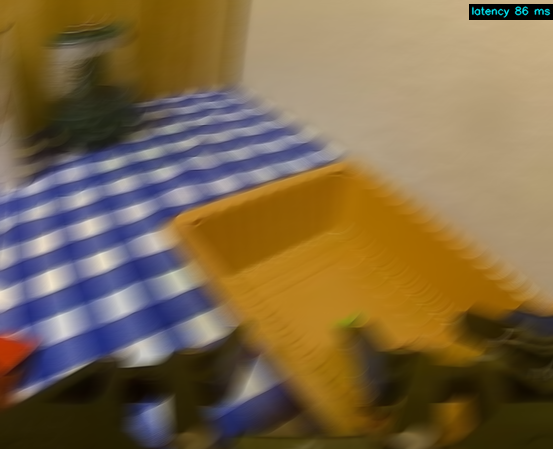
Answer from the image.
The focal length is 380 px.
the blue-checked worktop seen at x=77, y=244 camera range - 13.4 inches
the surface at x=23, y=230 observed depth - 13.5 inches
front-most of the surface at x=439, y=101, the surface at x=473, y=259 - the surface at x=473, y=259
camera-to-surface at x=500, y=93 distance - 12.6 inches
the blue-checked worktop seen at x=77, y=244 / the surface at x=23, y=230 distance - 3.0 inches
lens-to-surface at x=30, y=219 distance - 14.0 inches
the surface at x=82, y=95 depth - 16.1 inches
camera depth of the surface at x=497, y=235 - 14.6 inches
